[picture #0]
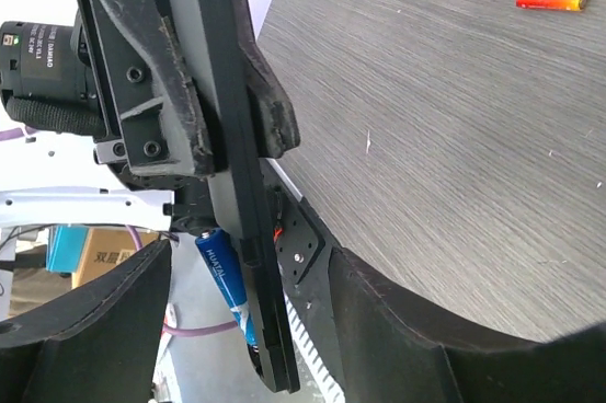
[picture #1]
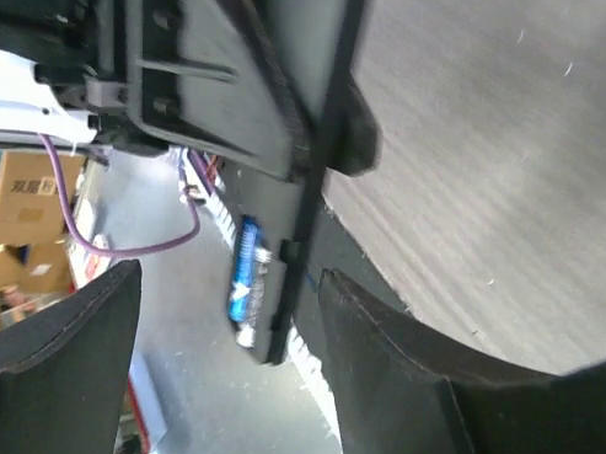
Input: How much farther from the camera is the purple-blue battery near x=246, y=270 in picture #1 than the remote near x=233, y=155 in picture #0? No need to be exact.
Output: 2 inches
